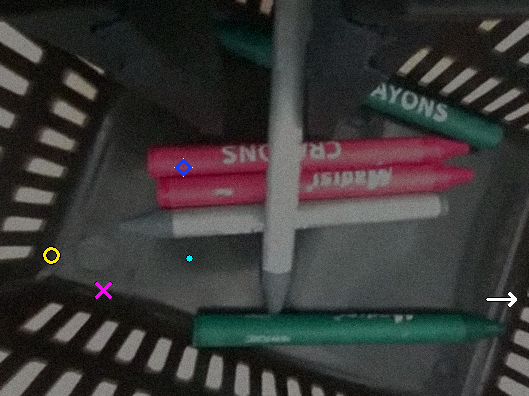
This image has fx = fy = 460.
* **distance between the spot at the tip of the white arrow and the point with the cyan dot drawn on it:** 9.7 cm
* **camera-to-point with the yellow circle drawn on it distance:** 12.4 cm
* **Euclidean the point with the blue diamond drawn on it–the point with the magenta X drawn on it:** 4.0 cm
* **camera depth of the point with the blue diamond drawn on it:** 11.6 cm
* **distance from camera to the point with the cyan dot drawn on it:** 12.6 cm
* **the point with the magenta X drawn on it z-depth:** 12.5 cm
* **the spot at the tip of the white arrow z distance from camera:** 13.2 cm
